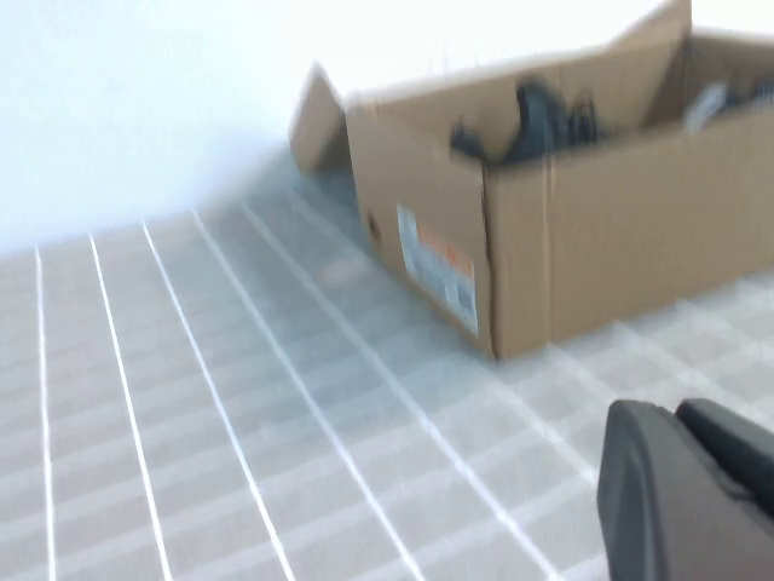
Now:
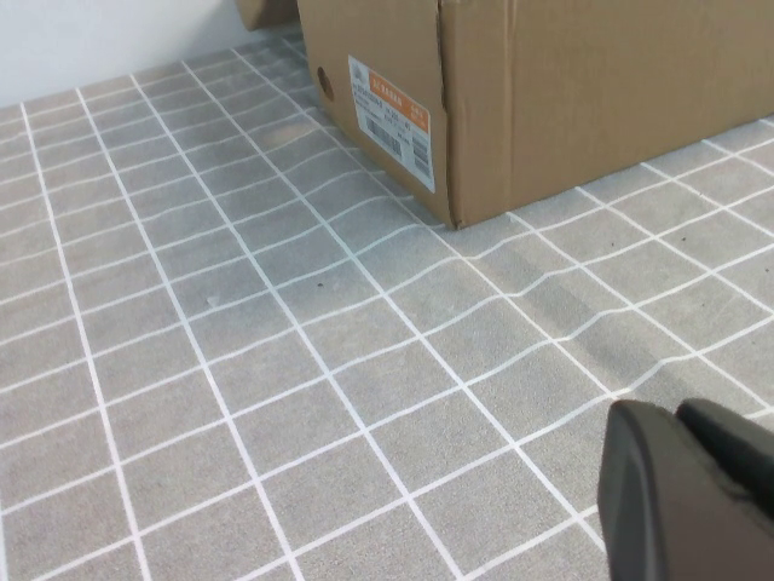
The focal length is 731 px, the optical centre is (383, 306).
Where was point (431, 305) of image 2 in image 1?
[472, 432]
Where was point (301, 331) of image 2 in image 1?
[346, 454]
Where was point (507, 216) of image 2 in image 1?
[546, 346]
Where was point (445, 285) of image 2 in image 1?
[486, 413]
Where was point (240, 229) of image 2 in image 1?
[291, 358]
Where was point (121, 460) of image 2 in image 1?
[173, 578]
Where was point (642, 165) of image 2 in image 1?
[679, 300]
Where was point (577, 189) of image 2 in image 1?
[615, 322]
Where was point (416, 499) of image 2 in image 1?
out of view
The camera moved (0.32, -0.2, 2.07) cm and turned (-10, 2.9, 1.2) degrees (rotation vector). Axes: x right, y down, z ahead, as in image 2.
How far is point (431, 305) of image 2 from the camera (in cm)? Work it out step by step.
Same point in image 1: (472, 432)
Lens distortion: small
With the camera's turn undone = (472, 432) rotated by (10, -2.9, -1.2) degrees = (435, 301)
Shift in x = 435 - 431 = 4 px, too small to triangulate
Depth by eye ≈ 36.7 cm
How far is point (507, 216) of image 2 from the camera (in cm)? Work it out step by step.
Same point in image 1: (546, 346)
Lens distortion: small
With the camera's turn undone = (546, 346) rotated by (10, -2.9, -1.2) degrees = (508, 215)
Shift in x = 508 - 507 = 1 px, too small to triangulate
Depth by eye ≈ 42.0 cm
